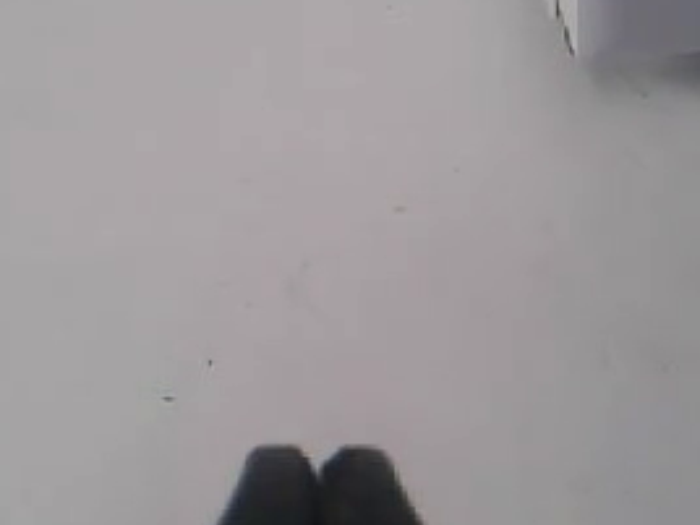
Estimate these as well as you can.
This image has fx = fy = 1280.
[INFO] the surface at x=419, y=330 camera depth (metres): 0.365
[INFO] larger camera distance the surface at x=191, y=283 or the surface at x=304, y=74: surface at x=304, y=74
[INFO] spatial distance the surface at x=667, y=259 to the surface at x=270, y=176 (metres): 0.132
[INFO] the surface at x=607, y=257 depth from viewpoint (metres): 0.382
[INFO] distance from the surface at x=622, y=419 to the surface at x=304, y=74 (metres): 0.198
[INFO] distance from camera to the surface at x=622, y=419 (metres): 0.333
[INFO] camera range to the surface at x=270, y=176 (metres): 0.429
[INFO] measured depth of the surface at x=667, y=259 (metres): 0.378
